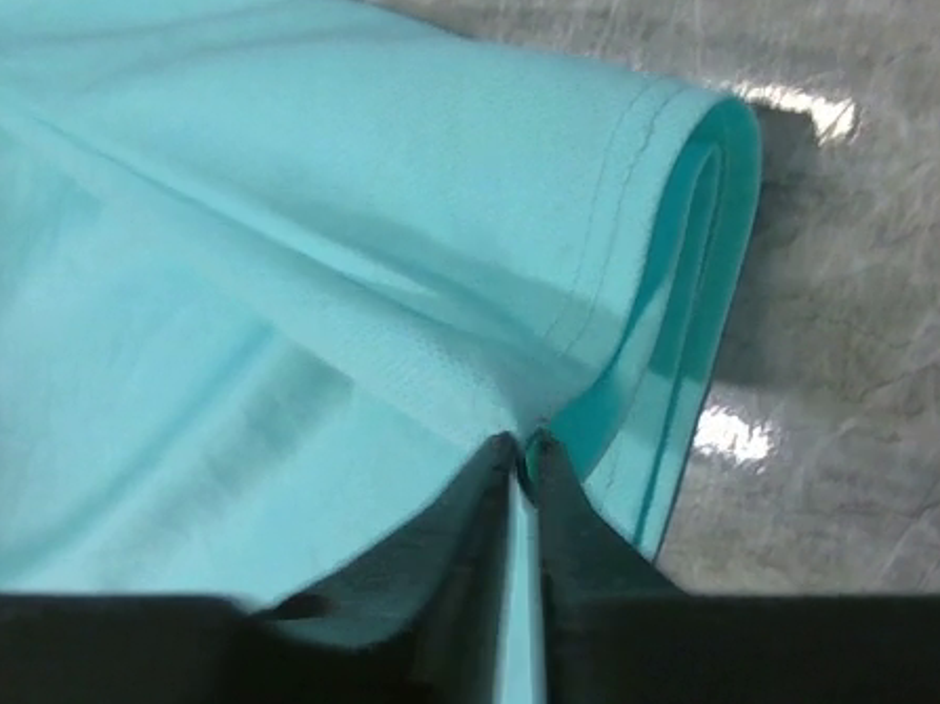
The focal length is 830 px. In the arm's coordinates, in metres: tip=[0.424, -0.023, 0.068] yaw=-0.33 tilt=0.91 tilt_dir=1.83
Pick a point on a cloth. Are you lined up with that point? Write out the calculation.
Cloth: pixel (228, 242)
Where the gripper would land if it went straight down: (611, 422)
Gap right in the image ≈ -0.120 m
Gap up in the image ≈ 0.035 m
Image right, in the arm's axes = (cos(yaw), sin(yaw)) = (cos(-0.33), sin(-0.33)) = (0.946, -0.324)
Image up, in the arm's axes = (-sin(yaw), cos(yaw)) = (0.324, 0.946)
Move = gap right · image right + gap up · image up = -0.120 · (0.946, -0.324) + 0.035 · (0.324, 0.946) = (-0.102, 0.072) m
Target = tip + move = (0.424, -0.023) + (-0.102, 0.072) = (0.322, 0.049) m
Distance to move = √((-0.102)² + 0.072²) = 0.125 m
Lined up (within 0.02 m)? 0.125 ≥ 0.02, so no
